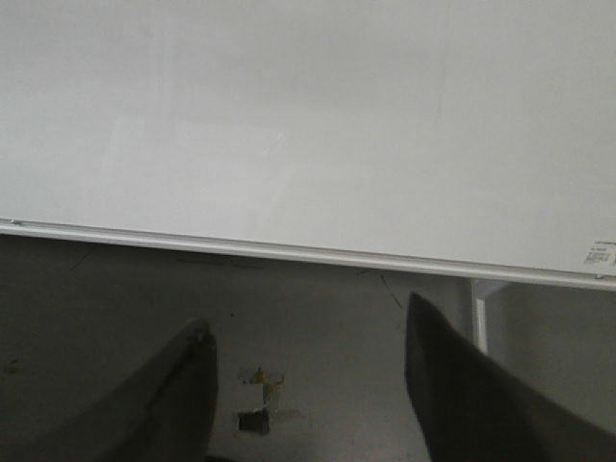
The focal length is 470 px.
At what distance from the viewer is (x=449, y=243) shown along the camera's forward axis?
0.390 meters

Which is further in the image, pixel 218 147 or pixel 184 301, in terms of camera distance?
pixel 184 301

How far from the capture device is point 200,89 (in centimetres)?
32.7

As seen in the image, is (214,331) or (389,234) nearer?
(389,234)

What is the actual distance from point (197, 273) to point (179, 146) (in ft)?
2.274

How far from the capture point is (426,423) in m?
0.101

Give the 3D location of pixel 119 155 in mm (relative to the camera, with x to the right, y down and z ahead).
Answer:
(-148, -50, 366)

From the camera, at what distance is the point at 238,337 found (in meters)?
0.970

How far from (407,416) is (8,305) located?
83.1 cm

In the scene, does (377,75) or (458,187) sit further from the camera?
(458,187)

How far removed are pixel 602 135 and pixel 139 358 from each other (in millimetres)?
885

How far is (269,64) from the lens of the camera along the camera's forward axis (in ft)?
1.026

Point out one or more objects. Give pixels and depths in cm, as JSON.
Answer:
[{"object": "sticker", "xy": [599, 256], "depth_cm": 38.8}, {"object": "white leg", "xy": [480, 322], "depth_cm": 93.4}]

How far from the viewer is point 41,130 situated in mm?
361

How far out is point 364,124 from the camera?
13.08 inches

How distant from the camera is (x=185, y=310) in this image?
0.983 meters

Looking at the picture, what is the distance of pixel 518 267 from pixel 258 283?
68.4 cm

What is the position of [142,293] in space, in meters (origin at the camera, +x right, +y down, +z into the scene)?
(-0.353, 0.152, 0.991)
